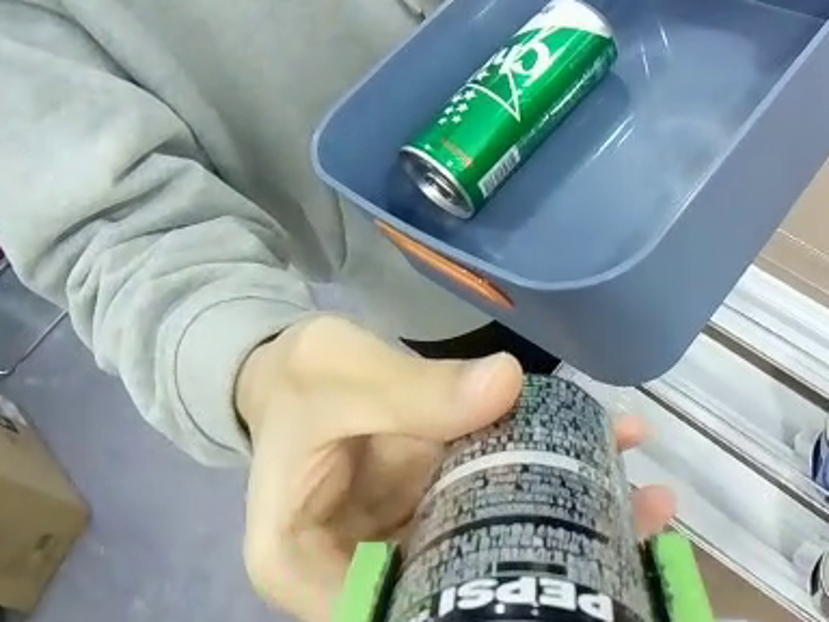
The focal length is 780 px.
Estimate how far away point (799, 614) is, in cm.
52.5
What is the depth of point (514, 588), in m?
0.111
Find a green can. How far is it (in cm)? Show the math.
Location: (506, 111)
Edges: (478, 72), (545, 136)
Span in pixels = sqrt((545 - 478)^2 + (136 - 72)^2) = 93 px
Physical span: about 5.0 cm
Distance from the camera = focal length * physical span / span in pixels = 780 * 5.0 / 93 = 41.9 cm
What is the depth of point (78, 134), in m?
0.367
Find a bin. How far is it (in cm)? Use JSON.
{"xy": [707, 124], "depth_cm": 41.6}
